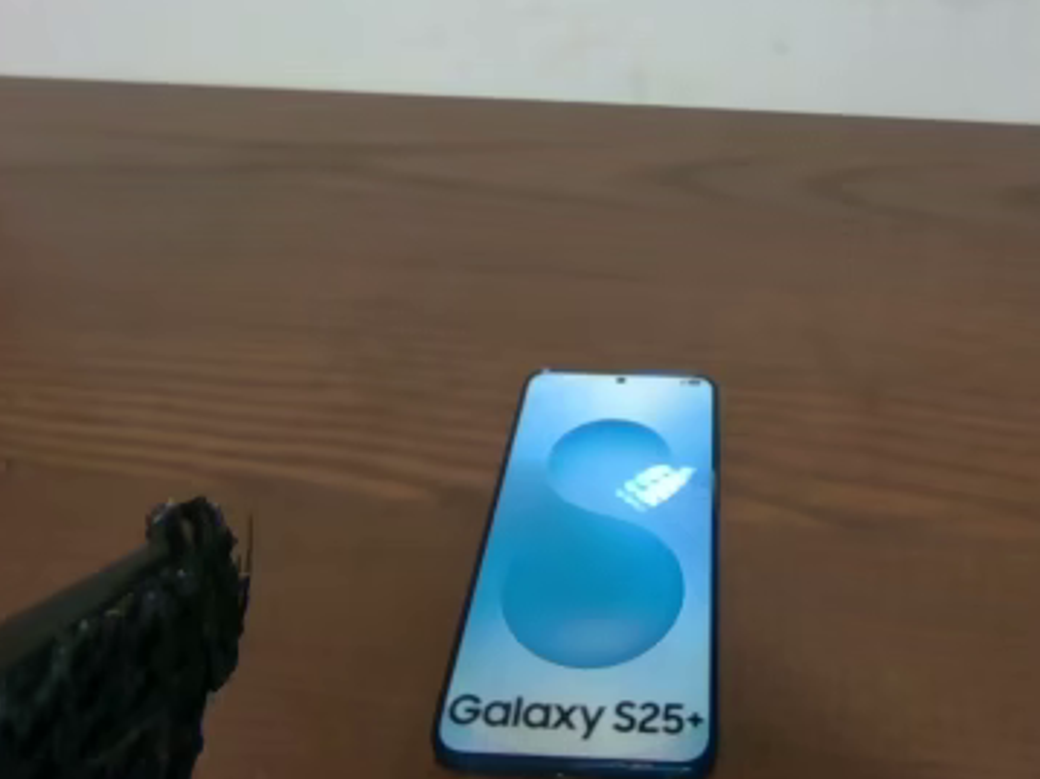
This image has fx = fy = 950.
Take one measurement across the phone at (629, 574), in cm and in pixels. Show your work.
True size ≈ 7.4 cm
Edges: (474, 574), (716, 574)
Size in pixels = 716 − 474 = 242 px
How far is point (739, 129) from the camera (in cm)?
58.9
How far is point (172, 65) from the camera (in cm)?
62.4
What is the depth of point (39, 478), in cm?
32.9
